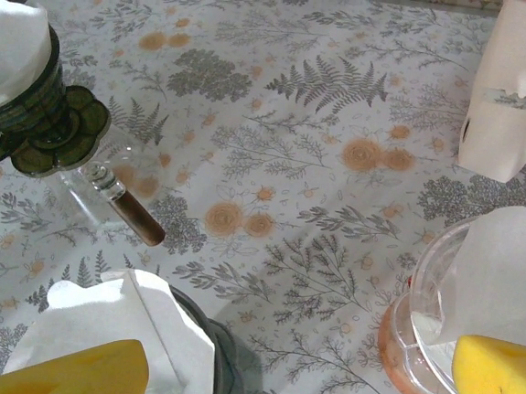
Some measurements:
Operator: Would 'it's to the right of the dripper' be a correct hint for locating the filter in this photo?
Robot: no
Operator: A lid slides in horizontally and hides the dripper only after hiding the filter. From which side of the image does it enter: left or right?
Robot: left
